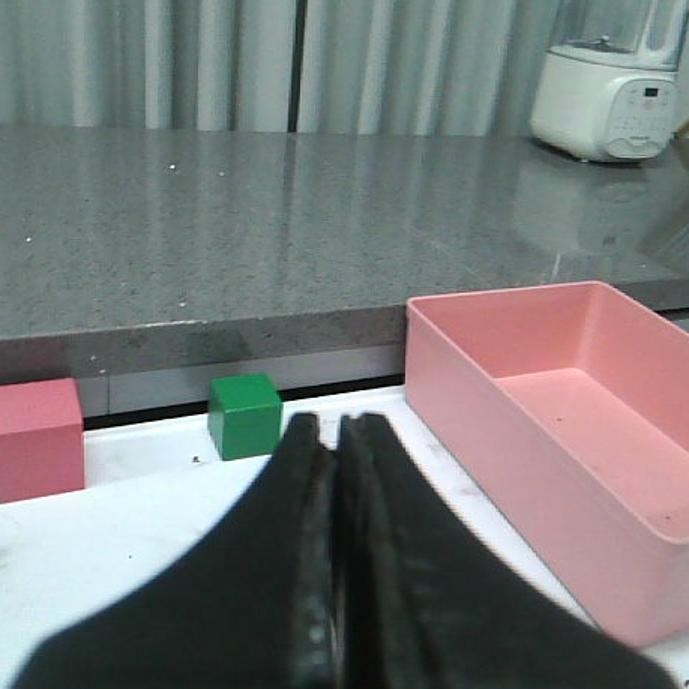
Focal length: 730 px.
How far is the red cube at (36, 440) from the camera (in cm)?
52.3
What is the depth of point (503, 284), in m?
0.748
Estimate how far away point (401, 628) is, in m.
0.068
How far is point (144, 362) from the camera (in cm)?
59.3
